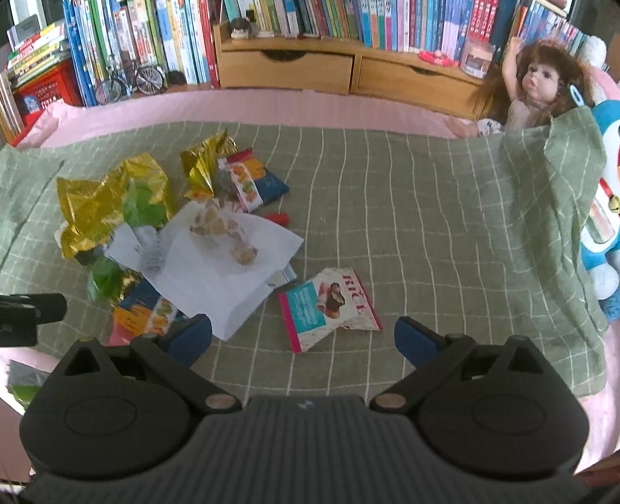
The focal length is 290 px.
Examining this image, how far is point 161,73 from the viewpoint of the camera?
1.474ft

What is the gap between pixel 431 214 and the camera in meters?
0.303

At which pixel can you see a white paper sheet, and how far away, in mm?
[219,280], 216 mm

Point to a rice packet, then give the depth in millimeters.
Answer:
[329,306], 213 millimeters

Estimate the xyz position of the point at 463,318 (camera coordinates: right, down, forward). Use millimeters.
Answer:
(142, 62, 239)

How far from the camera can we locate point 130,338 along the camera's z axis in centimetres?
18.8

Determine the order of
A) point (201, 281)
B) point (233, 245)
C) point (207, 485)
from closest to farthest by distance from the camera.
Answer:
point (207, 485) → point (201, 281) → point (233, 245)

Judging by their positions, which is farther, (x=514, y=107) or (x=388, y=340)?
(x=514, y=107)

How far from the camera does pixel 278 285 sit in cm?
23.9

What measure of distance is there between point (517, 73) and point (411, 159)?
0.804ft

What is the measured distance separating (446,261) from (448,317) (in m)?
0.060

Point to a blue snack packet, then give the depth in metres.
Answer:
(254,181), 0.281 metres

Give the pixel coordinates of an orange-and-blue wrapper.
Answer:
[147,311]

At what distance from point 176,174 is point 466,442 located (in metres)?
0.366

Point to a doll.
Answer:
[533,91]

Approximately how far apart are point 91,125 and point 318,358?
1.913ft

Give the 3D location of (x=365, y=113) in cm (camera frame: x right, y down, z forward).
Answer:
(8.7, -21.7, 41.7)

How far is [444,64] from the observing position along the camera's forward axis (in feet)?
1.269

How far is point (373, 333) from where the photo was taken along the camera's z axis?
231mm

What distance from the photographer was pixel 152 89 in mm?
471

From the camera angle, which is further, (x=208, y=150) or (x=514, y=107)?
(x=514, y=107)

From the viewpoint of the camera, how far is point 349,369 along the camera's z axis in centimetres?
21.4

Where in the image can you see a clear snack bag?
[226, 232]
